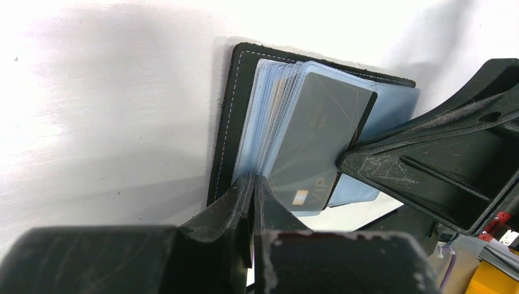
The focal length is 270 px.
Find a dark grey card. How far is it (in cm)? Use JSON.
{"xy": [334, 104], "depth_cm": 15.0}
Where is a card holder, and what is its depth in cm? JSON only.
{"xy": [249, 52], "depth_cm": 12.2}
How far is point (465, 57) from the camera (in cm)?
24.4
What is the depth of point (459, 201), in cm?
15.1
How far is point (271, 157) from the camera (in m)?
0.143
